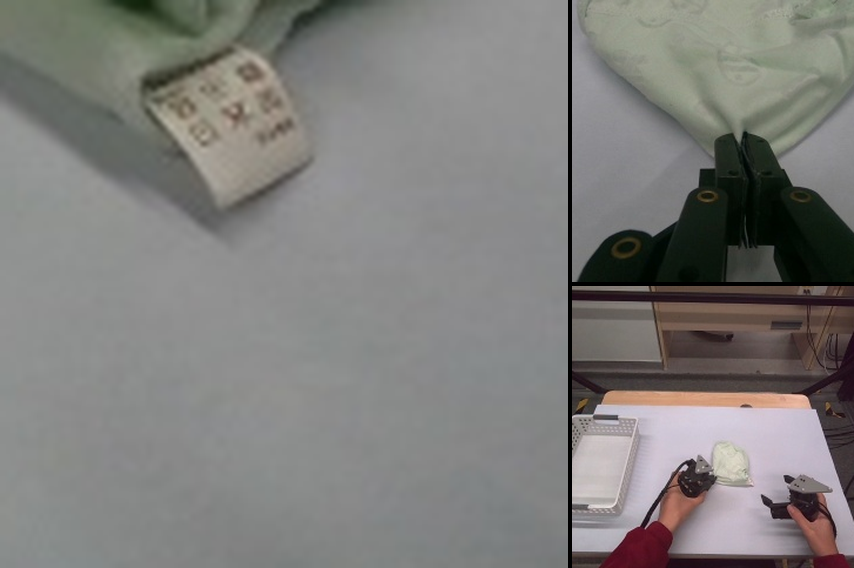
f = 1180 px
the depth at point [24, 360] in metres? Answer: 0.151m
In three-dimensional space, how far apart are point [154, 392] and the white care label at [235, 122] in metres? Answer: 0.042m
How far away does the white care label at [235, 122] sit from the point where this was shot in metres? Answer: 0.167m
camera to point [51, 95] longer than camera to point [230, 446]? Reply YES or NO. Answer: YES
What distance is point [208, 387] from the camera at in metres? Answer: 0.149m
